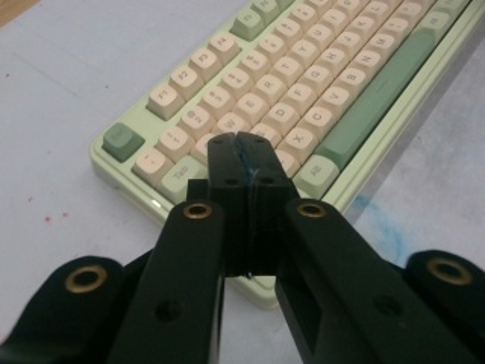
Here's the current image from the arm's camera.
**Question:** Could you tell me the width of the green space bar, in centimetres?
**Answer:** 1.7 centimeters.

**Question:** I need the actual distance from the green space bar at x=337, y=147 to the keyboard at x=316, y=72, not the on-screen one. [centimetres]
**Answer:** 5.7 centimeters.

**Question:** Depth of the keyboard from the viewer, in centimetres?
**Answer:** 20.5 centimeters.

